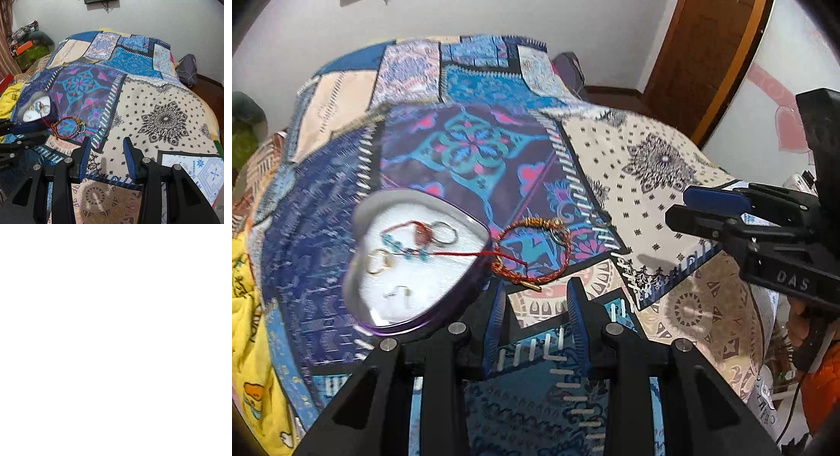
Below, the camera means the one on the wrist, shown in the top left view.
Say whether the spot at pixel [163, 89] sits closer to the lens than the spot at pixel [23, 79] does.
yes
Say whether the spot at pixel [185, 70] sits closer to the lens than the spot at pixel [147, 93] does.
no
Say whether the spot at pixel [27, 168] sits closer to the lens than the spot at pixel [187, 56] does.
yes
Now find how far the spot at pixel [147, 93] is from the spot at pixel [23, 79].
101.6 centimetres
i need the depth for the spot at pixel [106, 75]
28.1 centimetres
